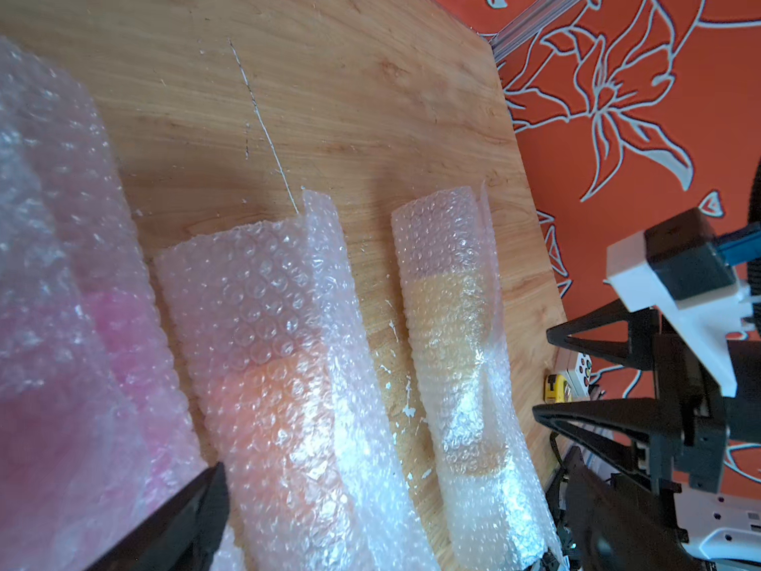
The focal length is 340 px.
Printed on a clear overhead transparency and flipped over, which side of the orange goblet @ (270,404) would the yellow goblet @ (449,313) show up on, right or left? left
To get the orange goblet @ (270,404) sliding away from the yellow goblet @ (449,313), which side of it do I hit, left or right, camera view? right
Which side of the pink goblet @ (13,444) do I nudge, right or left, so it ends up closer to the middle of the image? left
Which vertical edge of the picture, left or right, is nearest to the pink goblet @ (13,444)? left
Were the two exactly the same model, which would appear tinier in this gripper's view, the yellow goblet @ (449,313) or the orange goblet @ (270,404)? the yellow goblet
